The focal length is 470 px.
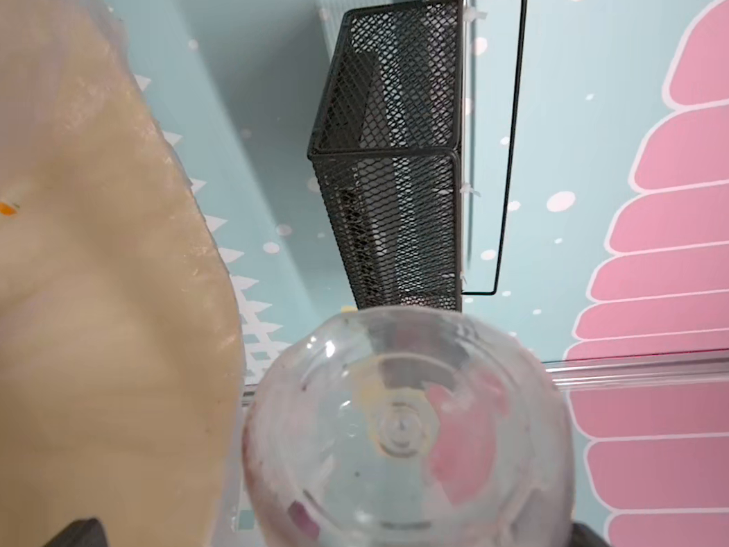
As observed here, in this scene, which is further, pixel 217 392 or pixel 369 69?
pixel 369 69

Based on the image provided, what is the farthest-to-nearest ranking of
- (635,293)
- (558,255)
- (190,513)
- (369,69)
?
1. (635,293)
2. (558,255)
3. (369,69)
4. (190,513)

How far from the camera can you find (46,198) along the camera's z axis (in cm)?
21.4

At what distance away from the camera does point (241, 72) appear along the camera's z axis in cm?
41.5

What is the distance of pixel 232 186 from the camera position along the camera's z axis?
1.701ft

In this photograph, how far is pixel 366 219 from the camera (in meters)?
0.305

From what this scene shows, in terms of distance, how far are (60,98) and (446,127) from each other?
0.186 m

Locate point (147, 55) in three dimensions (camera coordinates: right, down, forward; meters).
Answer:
(-0.193, -0.179, 0.399)

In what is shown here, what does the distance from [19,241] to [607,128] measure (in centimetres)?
51.3

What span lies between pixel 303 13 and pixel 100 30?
0.249 metres

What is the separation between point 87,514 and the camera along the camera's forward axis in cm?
21.9

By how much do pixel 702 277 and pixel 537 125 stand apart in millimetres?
378

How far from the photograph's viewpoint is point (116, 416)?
25.4cm

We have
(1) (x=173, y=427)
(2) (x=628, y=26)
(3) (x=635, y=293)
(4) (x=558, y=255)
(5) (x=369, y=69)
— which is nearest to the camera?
(1) (x=173, y=427)

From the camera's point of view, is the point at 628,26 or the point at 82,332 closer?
the point at 82,332

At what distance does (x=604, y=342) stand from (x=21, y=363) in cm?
81.7

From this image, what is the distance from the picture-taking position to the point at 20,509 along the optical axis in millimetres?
222

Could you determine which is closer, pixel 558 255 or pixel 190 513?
pixel 190 513

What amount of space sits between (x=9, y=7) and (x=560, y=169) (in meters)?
0.515

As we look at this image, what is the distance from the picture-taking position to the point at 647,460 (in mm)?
767

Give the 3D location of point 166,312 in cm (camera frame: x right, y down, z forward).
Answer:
(-11.7, 2.1, 26.4)

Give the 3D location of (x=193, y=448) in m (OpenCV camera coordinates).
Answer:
(-0.093, 0.089, 0.243)

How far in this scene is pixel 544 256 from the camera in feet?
2.111
